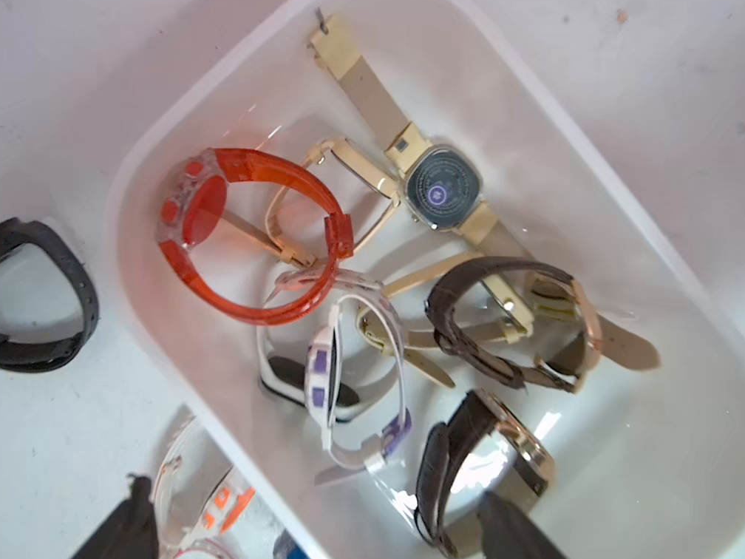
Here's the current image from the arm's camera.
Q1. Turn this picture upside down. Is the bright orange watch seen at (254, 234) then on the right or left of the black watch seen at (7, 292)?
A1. Left

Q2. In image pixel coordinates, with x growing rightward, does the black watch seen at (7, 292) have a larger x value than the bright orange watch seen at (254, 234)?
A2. No

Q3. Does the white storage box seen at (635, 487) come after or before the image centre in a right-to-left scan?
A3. Before

